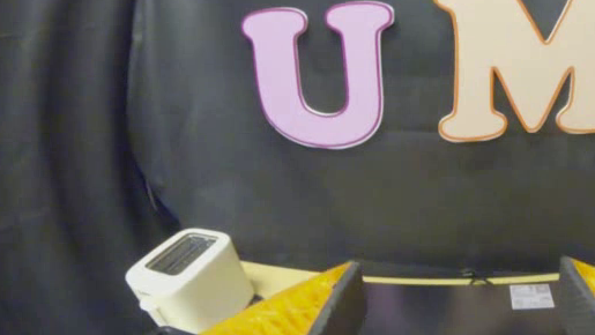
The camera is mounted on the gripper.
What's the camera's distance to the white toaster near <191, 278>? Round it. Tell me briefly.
Looking through the camera, the white toaster near <191, 278> is about 57 centimetres away.

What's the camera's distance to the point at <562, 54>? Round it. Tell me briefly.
Looking through the camera, the point at <562, 54> is about 47 centimetres away.

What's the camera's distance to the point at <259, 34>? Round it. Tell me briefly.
Looking through the camera, the point at <259, 34> is about 70 centimetres away.

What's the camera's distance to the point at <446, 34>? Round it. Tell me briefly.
Looking through the camera, the point at <446, 34> is about 55 centimetres away.

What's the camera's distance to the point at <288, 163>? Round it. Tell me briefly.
Looking through the camera, the point at <288, 163> is about 78 centimetres away.

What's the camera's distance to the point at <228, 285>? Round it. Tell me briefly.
Looking through the camera, the point at <228, 285> is about 65 centimetres away.

